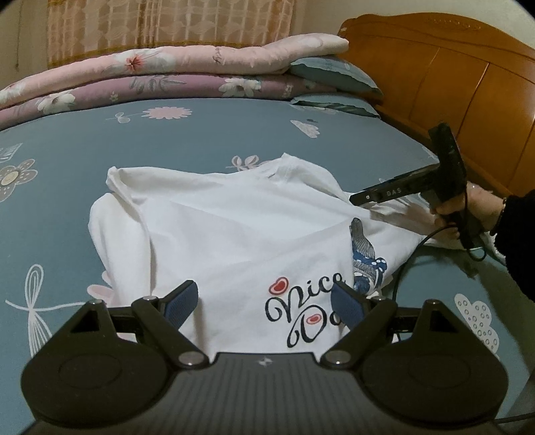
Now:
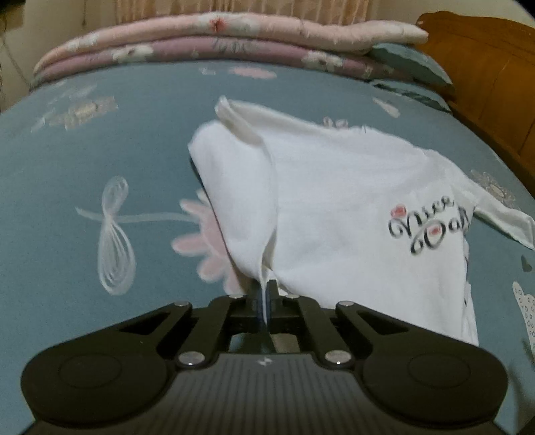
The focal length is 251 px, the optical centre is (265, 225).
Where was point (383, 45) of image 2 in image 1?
[301, 60]
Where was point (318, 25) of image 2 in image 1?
[235, 50]
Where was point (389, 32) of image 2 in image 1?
[307, 47]
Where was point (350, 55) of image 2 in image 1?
[269, 76]
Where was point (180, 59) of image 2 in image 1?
[100, 104]
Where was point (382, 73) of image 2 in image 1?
[303, 89]
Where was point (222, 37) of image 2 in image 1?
[139, 76]
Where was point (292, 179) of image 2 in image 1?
[186, 251]
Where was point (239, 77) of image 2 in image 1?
[152, 121]
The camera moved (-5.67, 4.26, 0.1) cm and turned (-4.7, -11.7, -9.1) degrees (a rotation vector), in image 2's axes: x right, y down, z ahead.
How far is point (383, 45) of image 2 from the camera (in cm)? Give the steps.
Match in image 1: (301, 60)
Lens distortion: too large to triangulate
Estimated depth ≈ 70.5 cm
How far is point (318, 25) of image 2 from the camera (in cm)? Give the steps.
Match in image 1: (235, 50)
Lens distortion: too large to triangulate
Estimated depth ≈ 73.4 cm
